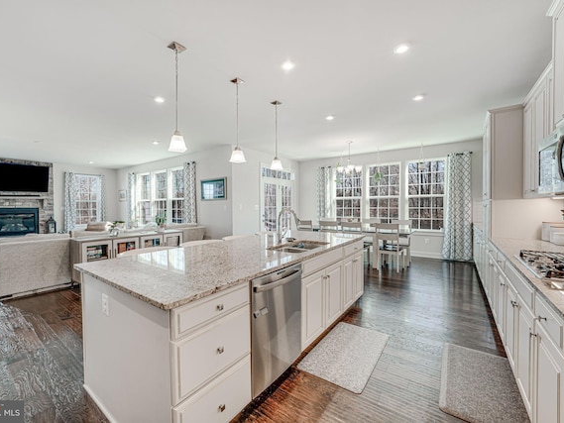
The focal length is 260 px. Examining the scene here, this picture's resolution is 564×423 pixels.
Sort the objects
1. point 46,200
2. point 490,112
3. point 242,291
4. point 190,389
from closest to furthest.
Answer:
point 190,389, point 242,291, point 490,112, point 46,200

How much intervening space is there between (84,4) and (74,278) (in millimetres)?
3966

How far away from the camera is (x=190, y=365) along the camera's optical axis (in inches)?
48.3

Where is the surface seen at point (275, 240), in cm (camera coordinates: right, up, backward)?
(-9, -33, -294)

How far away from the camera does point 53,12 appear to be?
5.98ft

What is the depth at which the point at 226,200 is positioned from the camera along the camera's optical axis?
5931 mm

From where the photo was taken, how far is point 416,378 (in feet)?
6.55

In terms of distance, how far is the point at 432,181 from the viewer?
6.51 meters

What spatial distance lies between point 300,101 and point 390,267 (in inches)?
142

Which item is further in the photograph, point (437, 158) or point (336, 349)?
point (437, 158)

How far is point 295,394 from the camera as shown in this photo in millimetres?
1826

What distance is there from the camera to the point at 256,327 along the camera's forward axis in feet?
5.33

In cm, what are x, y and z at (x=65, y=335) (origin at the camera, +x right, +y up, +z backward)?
(-219, -126, -255)

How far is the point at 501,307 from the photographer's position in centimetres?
234

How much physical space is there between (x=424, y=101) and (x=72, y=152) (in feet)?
25.7

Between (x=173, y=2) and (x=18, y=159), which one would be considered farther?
(x=18, y=159)

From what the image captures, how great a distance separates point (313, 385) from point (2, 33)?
3.66 metres

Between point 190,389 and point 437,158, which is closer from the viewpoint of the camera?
point 190,389

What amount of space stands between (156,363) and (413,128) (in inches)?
207

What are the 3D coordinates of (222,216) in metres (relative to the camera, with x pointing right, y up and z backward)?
(-1.40, -0.12, -6.03)

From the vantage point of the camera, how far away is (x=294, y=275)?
1.97 m

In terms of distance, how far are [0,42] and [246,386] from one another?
11.0 feet

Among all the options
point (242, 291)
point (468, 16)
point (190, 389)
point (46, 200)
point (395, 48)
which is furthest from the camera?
point (46, 200)
